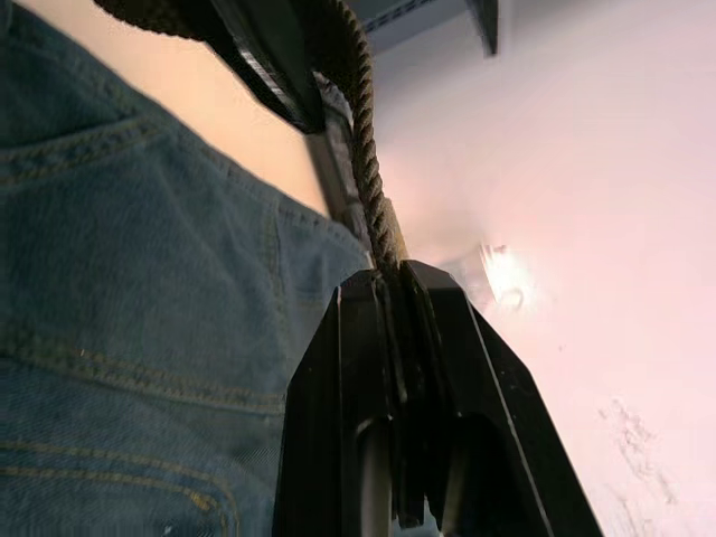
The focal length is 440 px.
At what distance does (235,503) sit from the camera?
0.658 feet

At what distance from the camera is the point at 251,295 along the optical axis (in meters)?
0.27

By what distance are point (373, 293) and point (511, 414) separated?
0.098ft

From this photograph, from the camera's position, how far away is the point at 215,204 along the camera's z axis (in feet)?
0.88

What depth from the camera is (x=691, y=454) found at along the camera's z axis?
0.49m

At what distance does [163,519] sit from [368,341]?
0.15m

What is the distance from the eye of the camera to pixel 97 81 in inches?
8.06

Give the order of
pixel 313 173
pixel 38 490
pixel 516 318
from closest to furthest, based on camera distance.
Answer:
1. pixel 38 490
2. pixel 313 173
3. pixel 516 318

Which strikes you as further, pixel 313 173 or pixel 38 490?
pixel 313 173

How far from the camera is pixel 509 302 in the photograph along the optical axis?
0.62m

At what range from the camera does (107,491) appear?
0.15m

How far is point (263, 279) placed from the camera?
0.29m

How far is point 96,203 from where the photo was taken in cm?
18.4

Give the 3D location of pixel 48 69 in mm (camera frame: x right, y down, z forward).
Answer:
(-125, -81, 182)

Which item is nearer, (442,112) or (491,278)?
(491,278)

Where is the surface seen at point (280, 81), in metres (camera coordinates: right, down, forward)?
(-0.017, -0.042, 0.100)

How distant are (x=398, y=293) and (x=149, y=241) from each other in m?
0.17

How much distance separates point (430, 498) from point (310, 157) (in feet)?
1.47

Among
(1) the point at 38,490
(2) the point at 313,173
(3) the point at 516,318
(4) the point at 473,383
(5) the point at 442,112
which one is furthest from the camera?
(5) the point at 442,112

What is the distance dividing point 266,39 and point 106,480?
147 millimetres

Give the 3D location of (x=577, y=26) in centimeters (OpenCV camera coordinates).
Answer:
(40.4, -43.6, 79.1)

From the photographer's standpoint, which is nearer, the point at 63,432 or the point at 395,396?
the point at 395,396

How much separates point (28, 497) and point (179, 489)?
6.1 centimetres
